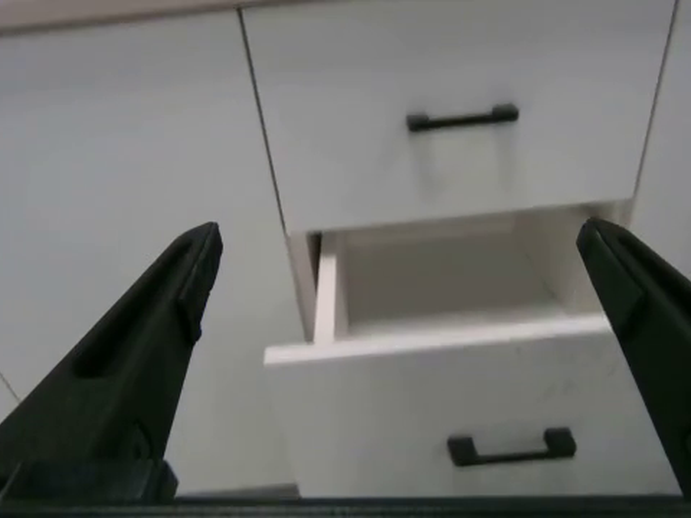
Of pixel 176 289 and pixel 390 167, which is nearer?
pixel 176 289

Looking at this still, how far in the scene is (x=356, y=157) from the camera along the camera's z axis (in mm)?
454

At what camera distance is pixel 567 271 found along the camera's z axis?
566 mm

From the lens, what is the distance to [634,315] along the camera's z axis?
0.326 feet

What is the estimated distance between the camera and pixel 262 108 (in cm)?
43.1

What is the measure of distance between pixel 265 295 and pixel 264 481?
322 millimetres

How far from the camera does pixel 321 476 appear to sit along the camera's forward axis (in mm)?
386

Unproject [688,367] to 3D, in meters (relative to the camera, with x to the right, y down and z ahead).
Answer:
(0.064, 0.020, 0.083)

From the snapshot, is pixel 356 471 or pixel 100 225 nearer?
pixel 356 471

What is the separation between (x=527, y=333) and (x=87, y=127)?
416 mm

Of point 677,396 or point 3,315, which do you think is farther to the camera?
point 3,315

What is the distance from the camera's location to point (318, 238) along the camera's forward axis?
0.540 metres

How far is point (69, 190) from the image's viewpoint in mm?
469

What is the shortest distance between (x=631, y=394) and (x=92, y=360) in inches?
14.87

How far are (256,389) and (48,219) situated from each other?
298 millimetres

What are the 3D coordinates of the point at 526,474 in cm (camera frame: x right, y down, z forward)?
(15.5, 18.5, 39.2)

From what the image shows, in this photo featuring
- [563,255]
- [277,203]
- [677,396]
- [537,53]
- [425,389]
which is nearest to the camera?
[677,396]

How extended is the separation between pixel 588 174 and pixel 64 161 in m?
0.511

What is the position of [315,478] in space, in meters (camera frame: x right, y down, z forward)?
(-0.024, 0.181, 0.386)

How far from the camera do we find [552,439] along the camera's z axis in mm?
361

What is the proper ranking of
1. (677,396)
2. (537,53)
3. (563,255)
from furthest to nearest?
(563,255), (537,53), (677,396)

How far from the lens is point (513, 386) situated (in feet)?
1.102

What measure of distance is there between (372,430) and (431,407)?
0.049 m
